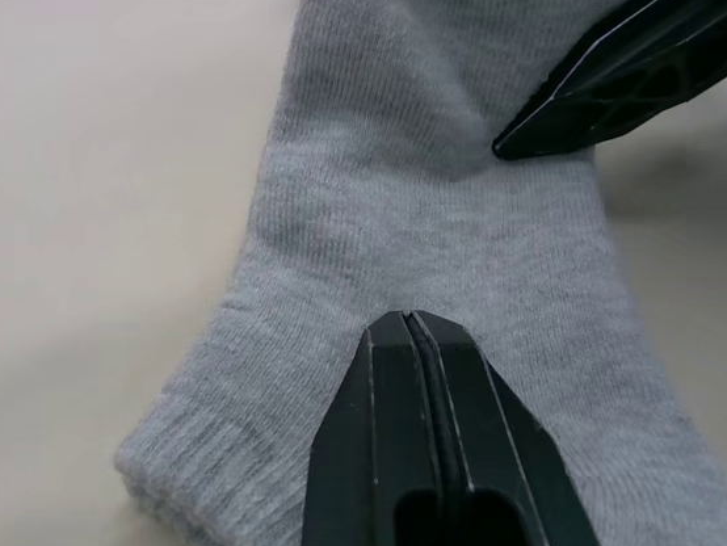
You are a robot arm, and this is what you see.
Which is the closer of the two, the surface at <297, 490> or the surface at <348, 197>?
the surface at <297, 490>
how far away is the surface at <475, 198> from the camera in this shot
about 4.7 inches
Depth of the surface at <361, 260> from the viewer?
about 4.0 inches
So how far away from us is the surface at <335, 137> in this picture?
about 4.4 inches
Where along the depth axis is the surface at <354, 85>, counting from the camera?
about 4.4 inches
What distance is the surface at <264, 232> from the camera at?
about 4.0 inches
Length of the straight line joining the surface at <348, 197> and the surface at <335, 137>?
about 0.6 inches
